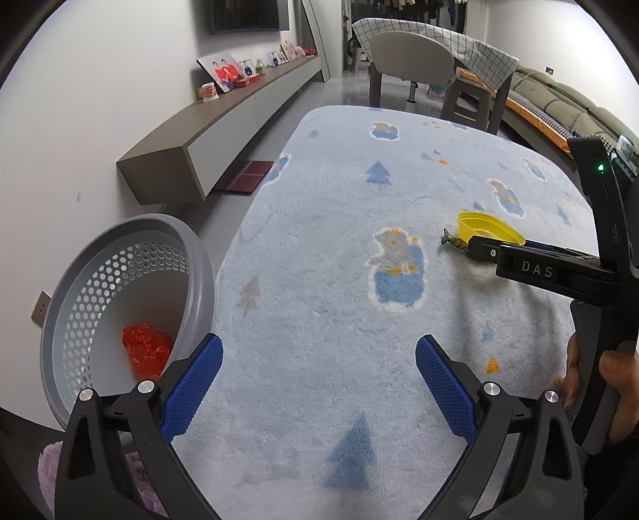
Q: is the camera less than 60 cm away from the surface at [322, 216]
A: yes
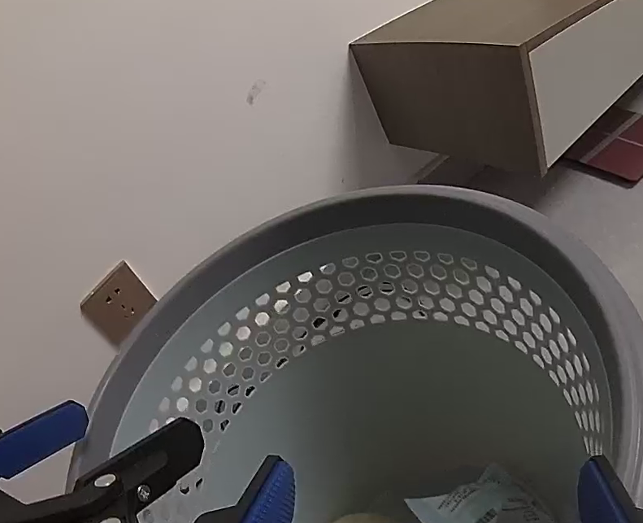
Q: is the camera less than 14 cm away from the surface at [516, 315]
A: no
